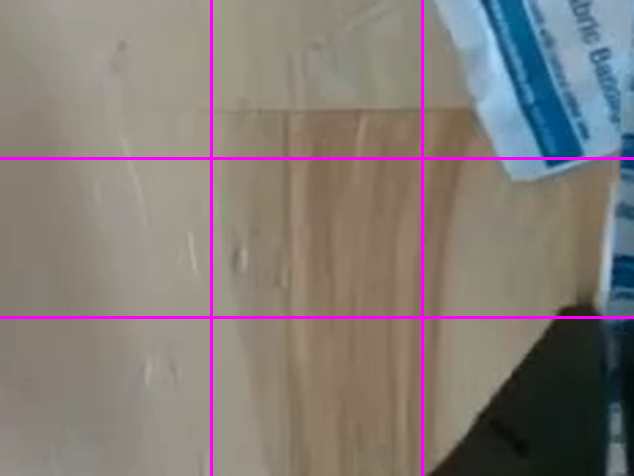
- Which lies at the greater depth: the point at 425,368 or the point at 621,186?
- The point at 425,368.
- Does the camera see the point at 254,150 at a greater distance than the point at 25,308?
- No.
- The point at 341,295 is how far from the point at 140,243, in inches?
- 1.0 inches.
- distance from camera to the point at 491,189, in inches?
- 4.0 inches.
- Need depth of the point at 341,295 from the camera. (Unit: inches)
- 4.5 inches.
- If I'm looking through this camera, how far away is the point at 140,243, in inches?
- 4.7 inches.
